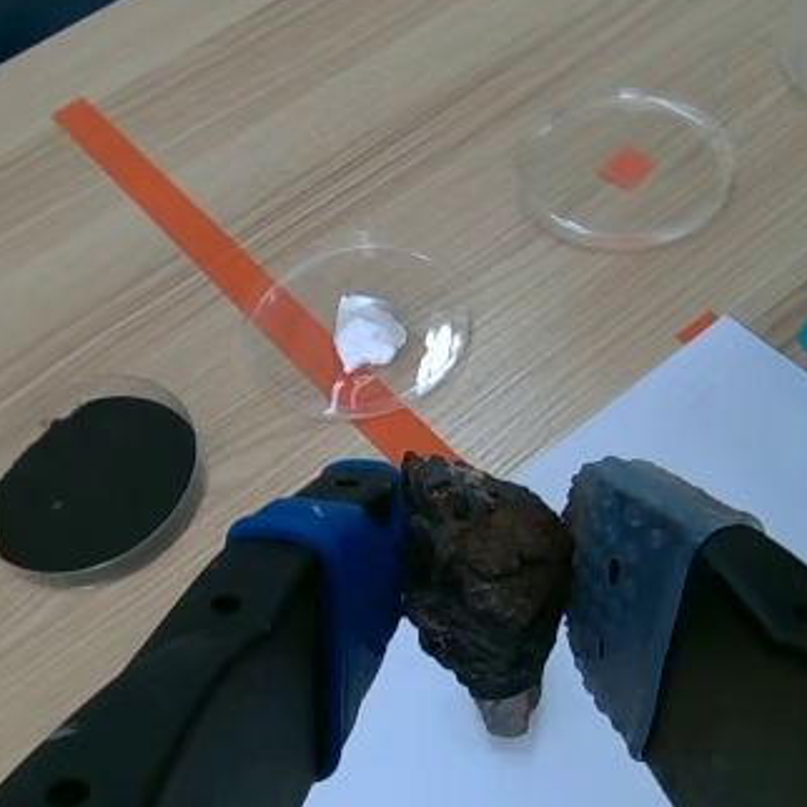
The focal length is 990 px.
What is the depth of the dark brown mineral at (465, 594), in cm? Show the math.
Actual span ≈ 2.5 cm
Endpoints: (404, 596), (569, 593)
Span in pixels = √((569 - 404)² + (596 - 593)²) = 165 px
Distance = focal length · actual span / span in pixels = 990 · 2.5 / 165 = 15.0 cm
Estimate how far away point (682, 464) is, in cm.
34.5
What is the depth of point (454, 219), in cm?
42.2
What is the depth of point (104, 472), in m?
0.371
